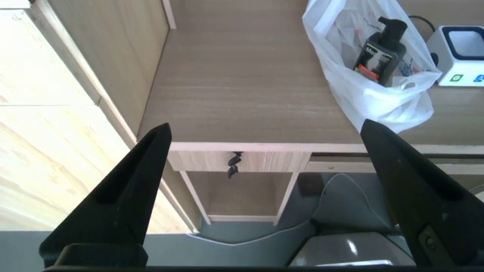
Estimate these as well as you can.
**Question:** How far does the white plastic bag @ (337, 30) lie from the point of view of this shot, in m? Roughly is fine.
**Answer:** The camera is 0.58 m from the white plastic bag @ (337, 30).

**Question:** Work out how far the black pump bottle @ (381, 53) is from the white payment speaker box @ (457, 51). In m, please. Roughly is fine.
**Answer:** I get 0.18 m.

